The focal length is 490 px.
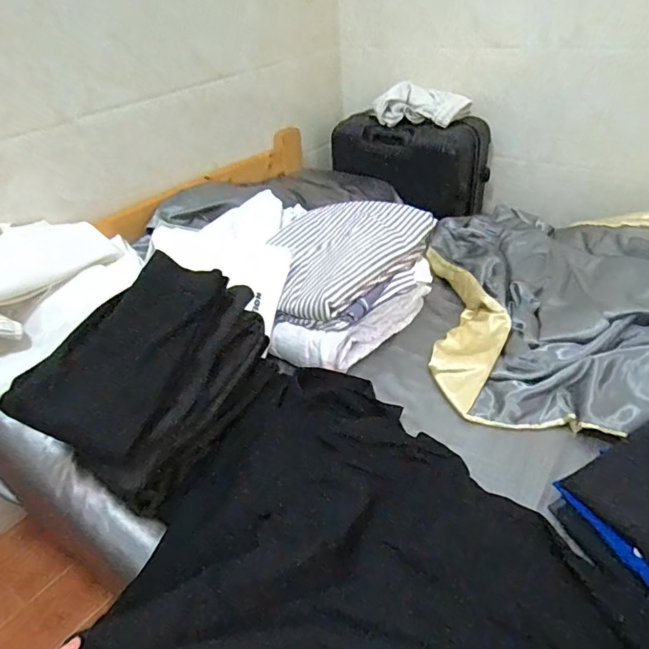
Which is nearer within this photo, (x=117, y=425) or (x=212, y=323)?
(x=117, y=425)

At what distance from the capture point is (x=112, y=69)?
49.10 inches

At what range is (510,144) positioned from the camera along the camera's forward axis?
1.63 meters

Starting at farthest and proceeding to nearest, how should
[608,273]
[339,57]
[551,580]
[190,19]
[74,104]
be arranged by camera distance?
[339,57] > [190,19] > [74,104] > [608,273] > [551,580]

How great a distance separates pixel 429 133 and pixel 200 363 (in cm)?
110.8

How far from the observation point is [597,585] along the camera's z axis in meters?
0.57

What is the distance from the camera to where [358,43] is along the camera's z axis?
1786 millimetres

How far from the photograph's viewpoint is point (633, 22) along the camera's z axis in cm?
132.2

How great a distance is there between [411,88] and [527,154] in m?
0.44

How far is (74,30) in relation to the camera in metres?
1.12

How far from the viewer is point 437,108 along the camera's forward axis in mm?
1473

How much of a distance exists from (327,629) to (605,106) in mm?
1549

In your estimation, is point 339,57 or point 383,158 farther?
point 339,57

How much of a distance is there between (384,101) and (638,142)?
2.410 ft

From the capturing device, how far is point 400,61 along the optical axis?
67.80 inches

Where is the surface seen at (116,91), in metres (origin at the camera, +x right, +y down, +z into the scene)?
(-0.544, -0.609, 1.288)

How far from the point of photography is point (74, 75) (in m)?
1.16

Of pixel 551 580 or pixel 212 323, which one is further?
pixel 212 323

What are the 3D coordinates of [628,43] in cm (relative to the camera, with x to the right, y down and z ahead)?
(81.5, -75.3, 135.2)

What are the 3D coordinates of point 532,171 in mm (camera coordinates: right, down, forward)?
(675, -498, 1625)

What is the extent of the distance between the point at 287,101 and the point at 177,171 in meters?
0.47

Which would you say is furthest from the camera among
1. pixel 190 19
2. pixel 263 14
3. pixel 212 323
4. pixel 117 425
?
pixel 263 14

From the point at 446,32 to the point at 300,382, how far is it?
131.0 cm
